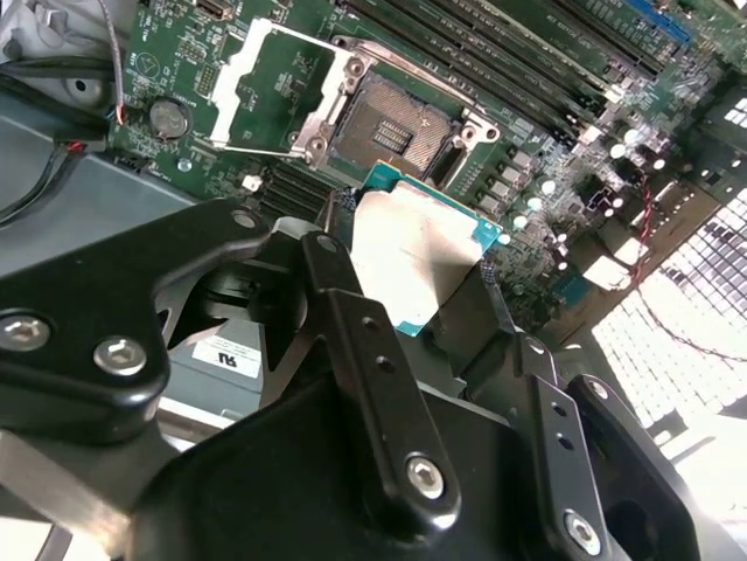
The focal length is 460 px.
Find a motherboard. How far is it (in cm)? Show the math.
Pixel: (532, 110)
Opposite edges: (121, 164), (681, 164)
Span in the image = 681 - 121 = 560 px
True span: about 32.2 cm
Depth = focal length * true span / span in the image = 460 * 32.2 / 560 = 26.5 cm
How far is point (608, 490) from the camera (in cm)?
9.9
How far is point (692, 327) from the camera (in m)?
0.231
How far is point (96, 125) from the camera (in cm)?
27.0
